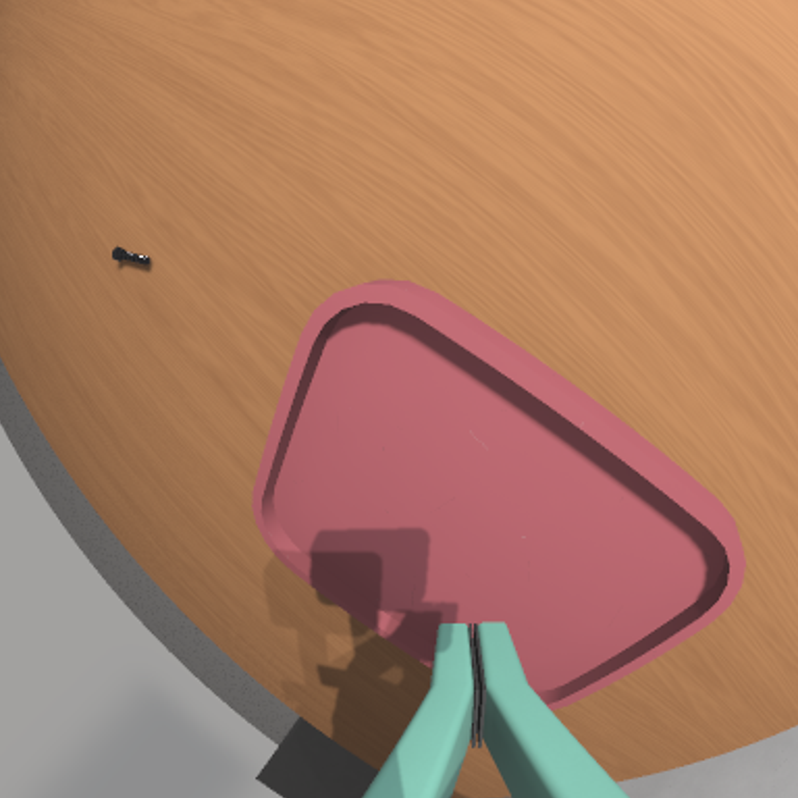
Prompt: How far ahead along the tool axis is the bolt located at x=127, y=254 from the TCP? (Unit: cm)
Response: 9.3 centimetres.

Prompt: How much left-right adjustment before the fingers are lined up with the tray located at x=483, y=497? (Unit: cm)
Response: Right 0.7 centimetres.

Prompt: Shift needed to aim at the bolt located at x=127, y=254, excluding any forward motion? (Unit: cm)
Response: Left 18.5 centimetres, then up 15.6 centimetres.

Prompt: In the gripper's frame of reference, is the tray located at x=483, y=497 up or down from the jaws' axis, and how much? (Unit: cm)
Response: Up 3.3 centimetres.

